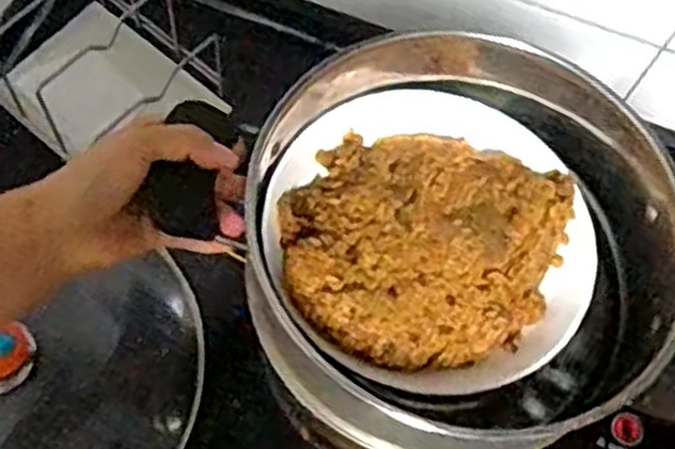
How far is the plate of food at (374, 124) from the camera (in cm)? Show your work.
Endpoints: (261, 240), (595, 240)
Physical size ≈ 20.2 cm
Size in pixels = 595 − 261 = 334 px
Focal length ≈ 810 px
Distance from the camera = focal length × physical size / size in pixels = 810 × 20.2 / 334 = 49.0 cm
